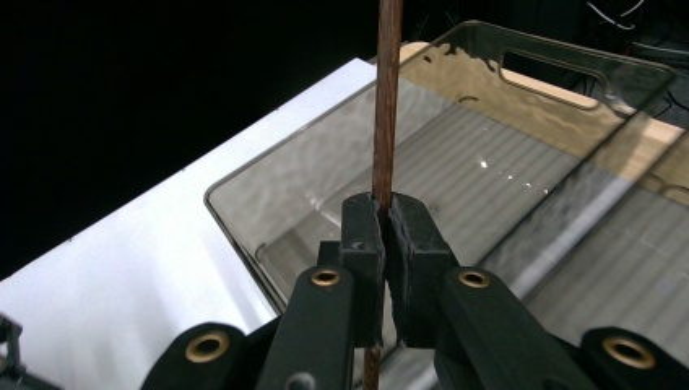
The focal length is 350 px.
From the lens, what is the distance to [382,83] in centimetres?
8.9

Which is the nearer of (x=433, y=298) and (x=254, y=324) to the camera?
(x=433, y=298)

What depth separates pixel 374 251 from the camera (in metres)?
0.07

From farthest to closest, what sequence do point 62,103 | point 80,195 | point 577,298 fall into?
point 80,195 → point 62,103 → point 577,298

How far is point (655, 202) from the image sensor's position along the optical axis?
0.770 ft

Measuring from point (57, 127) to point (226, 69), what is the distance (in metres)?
0.23

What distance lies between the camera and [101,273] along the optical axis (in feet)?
1.03

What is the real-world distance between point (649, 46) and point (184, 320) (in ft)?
5.73

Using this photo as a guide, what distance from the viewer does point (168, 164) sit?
0.52 m

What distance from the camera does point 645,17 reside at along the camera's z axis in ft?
3.86

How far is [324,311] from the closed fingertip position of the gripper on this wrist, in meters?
0.06

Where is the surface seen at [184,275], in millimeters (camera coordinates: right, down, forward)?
(-132, 66, 291)

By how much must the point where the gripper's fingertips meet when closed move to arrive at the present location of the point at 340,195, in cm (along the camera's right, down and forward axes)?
(-1.2, -0.6, 19.0)

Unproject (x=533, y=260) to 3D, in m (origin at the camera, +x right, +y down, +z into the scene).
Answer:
(0.122, 0.042, 0.226)

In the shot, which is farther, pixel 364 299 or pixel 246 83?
pixel 246 83

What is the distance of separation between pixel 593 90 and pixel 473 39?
0.10 metres

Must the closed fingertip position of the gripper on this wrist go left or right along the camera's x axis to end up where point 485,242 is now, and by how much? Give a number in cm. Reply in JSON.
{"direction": "right", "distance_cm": 8.8}

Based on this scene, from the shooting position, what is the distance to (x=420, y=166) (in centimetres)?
30.2

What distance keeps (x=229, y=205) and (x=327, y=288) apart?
0.638ft

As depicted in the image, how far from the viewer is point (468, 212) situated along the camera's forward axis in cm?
26.2

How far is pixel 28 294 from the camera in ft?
1.04

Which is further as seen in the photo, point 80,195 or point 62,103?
point 80,195

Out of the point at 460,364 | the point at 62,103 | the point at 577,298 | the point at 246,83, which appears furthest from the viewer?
the point at 246,83

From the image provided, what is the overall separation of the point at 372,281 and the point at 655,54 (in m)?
1.73

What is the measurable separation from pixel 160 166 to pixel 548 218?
505 mm

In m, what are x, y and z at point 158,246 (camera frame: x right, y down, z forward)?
(-0.168, 0.046, 0.319)

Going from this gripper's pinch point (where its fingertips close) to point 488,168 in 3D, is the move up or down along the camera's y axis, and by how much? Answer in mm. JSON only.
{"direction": "up", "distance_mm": 28}
